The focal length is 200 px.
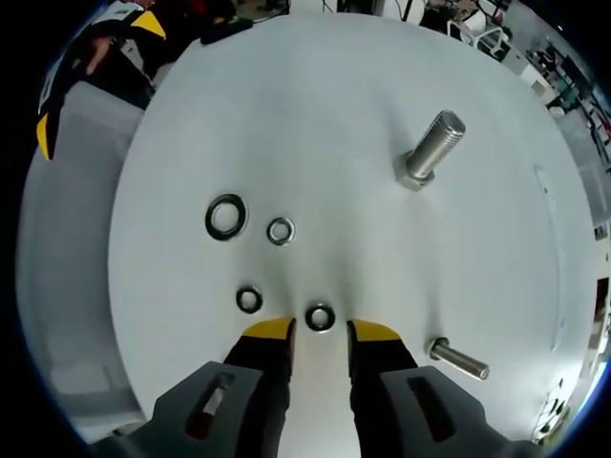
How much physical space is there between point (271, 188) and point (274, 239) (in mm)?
37

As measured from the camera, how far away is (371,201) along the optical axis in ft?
0.451

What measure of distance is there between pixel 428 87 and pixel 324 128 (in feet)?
0.535

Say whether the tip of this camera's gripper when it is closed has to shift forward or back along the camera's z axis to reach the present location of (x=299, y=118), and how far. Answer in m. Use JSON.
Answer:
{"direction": "forward", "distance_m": 0.030}

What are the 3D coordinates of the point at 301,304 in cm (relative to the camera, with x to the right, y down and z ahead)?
(-0.7, 4.5, 12.3)

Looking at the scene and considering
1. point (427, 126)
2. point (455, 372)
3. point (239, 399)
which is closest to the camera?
point (239, 399)

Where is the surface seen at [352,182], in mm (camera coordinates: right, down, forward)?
(29, -36, 141)

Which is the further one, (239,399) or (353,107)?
(353,107)

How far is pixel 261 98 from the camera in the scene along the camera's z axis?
0.538 ft

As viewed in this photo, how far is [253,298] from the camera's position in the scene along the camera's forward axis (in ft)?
0.409

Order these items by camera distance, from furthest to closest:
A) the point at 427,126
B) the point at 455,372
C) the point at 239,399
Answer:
the point at 427,126, the point at 455,372, the point at 239,399

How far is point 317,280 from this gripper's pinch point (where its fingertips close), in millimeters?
32

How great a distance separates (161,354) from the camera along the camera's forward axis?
113 millimetres

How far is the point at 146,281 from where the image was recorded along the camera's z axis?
12.8cm

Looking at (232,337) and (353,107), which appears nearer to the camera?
(232,337)

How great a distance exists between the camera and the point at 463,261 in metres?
0.126

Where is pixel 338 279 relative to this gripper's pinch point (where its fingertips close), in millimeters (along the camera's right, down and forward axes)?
(12, -33, 1)

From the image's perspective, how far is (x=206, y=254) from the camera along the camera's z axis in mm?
132

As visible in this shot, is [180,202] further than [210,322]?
Yes

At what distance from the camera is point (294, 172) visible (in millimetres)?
144

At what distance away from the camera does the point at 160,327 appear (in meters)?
0.119

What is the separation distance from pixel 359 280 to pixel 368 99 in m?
0.166

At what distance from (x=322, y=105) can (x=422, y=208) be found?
12.5cm

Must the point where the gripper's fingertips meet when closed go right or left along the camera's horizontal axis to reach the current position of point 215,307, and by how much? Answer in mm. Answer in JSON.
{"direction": "left", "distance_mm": 72}

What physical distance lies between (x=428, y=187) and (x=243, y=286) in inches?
6.11

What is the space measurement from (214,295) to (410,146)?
0.638 ft

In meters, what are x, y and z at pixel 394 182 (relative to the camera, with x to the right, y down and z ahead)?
(0.062, -0.038, 0.141)
